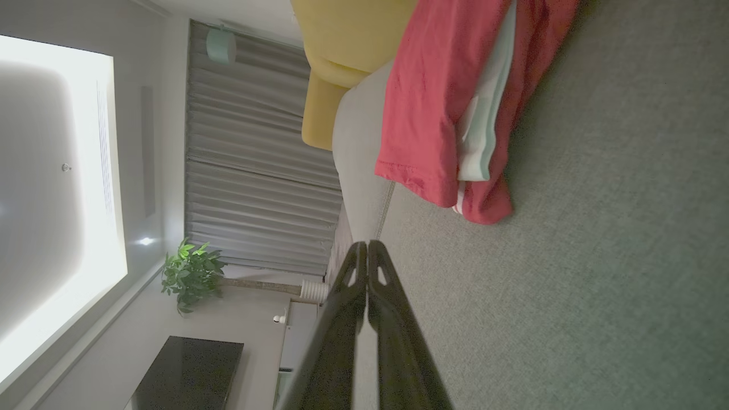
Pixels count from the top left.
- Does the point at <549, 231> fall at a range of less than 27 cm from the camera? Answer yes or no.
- Yes.
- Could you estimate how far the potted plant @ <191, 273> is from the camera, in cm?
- 308.7 cm.
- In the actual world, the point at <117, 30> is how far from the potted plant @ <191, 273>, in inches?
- 94.2 in.
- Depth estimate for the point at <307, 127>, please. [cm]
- 274.4 cm.
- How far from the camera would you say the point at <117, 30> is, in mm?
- 2345 mm.
